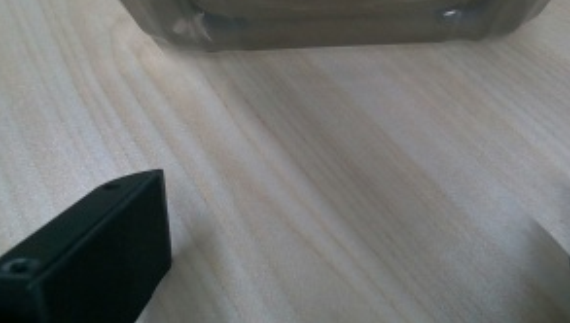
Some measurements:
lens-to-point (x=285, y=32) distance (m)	0.124
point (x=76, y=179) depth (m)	0.111
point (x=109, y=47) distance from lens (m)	0.130
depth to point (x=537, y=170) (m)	0.101
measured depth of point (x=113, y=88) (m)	0.123
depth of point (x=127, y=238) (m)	0.070
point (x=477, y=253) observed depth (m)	0.094
